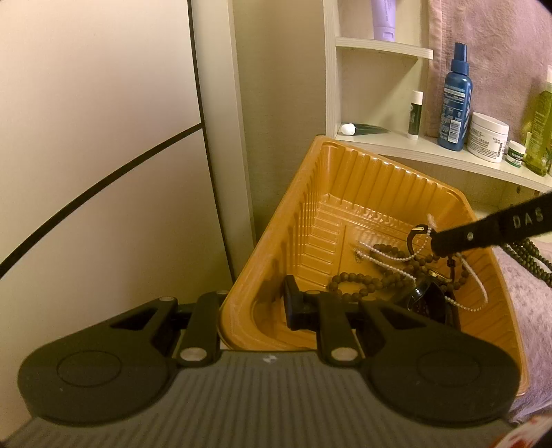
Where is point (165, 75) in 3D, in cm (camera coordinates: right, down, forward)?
(-14.8, -20.6, 30.3)

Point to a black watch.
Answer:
(427,300)

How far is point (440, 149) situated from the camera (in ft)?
0.955

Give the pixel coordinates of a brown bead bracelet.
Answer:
(358,287)

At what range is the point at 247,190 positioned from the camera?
1.583 feet

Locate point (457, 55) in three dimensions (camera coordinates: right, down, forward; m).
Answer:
(0.249, -0.221, 0.221)

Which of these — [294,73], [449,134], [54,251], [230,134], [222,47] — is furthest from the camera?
[230,134]

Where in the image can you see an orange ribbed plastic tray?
(310, 193)

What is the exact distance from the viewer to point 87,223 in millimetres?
243

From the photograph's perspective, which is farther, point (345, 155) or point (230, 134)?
point (230, 134)

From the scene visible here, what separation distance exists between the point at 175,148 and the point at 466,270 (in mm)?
405

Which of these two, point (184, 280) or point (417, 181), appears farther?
point (184, 280)

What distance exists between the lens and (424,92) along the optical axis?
30.8cm

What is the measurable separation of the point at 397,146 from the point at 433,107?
0.354 ft

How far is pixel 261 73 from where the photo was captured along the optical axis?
380 mm

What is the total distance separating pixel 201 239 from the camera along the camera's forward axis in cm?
47.4

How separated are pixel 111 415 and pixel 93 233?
0.282 meters

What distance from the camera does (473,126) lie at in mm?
265

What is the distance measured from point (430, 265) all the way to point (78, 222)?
1.274 ft

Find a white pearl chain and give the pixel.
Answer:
(390, 257)

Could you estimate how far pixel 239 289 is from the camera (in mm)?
112
